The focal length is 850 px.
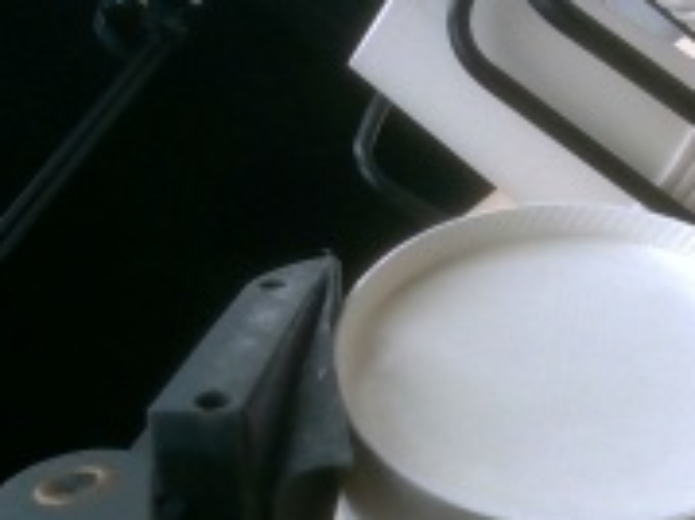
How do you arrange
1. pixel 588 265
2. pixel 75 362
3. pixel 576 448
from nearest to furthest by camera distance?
1. pixel 576 448
2. pixel 588 265
3. pixel 75 362

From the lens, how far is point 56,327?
1.436 m

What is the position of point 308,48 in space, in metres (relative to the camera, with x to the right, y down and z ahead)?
(-0.069, -0.403, 1.643)

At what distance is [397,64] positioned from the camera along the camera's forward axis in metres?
0.236

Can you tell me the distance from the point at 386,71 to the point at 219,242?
134.1 centimetres

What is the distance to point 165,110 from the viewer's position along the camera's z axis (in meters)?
1.608

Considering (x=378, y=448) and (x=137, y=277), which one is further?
(x=137, y=277)

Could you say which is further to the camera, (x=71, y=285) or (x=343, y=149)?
(x=343, y=149)

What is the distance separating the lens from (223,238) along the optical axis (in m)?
1.567

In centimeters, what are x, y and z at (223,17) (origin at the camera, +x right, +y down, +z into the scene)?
(-22.5, -45.4, 164.0)

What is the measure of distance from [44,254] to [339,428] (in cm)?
146.4

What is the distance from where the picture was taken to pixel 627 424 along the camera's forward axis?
0.256 ft

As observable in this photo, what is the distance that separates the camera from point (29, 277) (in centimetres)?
144.0

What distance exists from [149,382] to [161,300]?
14.0 cm

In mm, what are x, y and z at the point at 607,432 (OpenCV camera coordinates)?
(25, 16, 77)

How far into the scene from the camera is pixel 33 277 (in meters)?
1.444

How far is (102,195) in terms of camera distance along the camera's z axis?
1521 mm

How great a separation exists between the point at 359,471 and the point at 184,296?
1459 mm

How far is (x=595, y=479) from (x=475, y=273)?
32 mm

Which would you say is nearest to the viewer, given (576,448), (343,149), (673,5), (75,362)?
(576,448)

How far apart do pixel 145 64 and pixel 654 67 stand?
5.009 ft

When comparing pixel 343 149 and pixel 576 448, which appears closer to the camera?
pixel 576 448

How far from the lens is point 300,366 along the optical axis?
0.283 feet
